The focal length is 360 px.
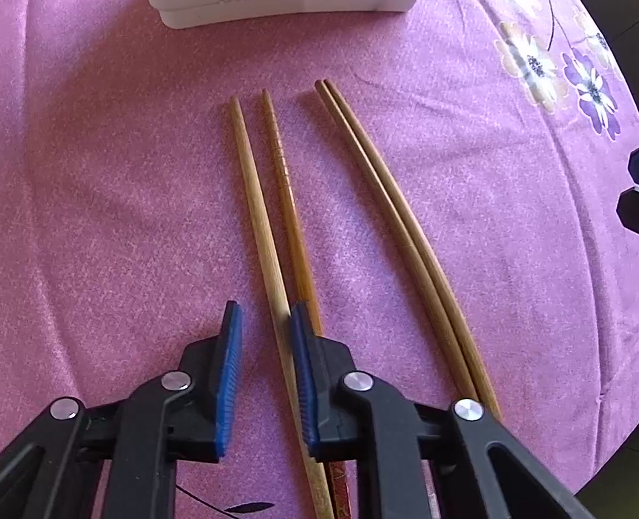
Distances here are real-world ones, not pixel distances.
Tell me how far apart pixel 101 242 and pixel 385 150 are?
0.122 meters

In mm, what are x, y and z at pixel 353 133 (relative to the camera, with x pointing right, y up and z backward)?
(15, 51, -141)

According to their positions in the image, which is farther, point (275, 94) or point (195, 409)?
point (275, 94)

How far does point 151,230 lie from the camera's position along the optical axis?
0.126m

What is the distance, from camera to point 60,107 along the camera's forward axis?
11.8 cm

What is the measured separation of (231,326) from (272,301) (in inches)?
1.17

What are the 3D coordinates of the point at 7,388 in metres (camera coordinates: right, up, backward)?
(-0.134, -0.063, -0.107)

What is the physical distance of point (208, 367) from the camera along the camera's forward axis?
0.087 m

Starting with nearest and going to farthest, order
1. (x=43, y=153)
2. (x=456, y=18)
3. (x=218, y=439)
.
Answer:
(x=218, y=439) < (x=43, y=153) < (x=456, y=18)

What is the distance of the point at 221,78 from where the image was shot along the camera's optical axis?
134 millimetres

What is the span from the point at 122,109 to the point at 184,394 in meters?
0.118

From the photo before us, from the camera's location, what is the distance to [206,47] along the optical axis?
133 millimetres

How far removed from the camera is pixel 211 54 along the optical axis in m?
0.133

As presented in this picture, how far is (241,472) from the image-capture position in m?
0.129

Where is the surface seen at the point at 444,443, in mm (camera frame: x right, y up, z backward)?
(30, -42, -71)

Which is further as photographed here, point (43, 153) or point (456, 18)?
point (456, 18)

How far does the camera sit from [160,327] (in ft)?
0.411

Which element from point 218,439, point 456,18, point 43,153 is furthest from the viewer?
point 456,18

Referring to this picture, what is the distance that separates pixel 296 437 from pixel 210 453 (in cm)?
7.6

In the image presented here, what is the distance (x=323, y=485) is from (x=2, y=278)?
0.538 ft

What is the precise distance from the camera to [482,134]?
6.22 inches

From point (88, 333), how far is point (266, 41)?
14.7 centimetres

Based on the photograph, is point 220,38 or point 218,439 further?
point 220,38
